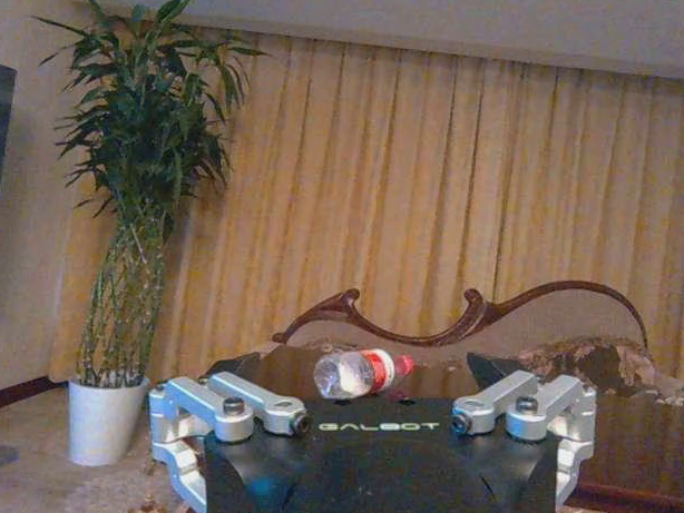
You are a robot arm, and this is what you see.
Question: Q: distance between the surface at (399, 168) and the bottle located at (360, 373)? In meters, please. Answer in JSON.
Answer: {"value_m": 2.12}

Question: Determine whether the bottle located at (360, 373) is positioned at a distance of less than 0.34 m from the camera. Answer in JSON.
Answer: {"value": false}

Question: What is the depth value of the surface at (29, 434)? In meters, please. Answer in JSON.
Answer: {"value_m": 2.04}

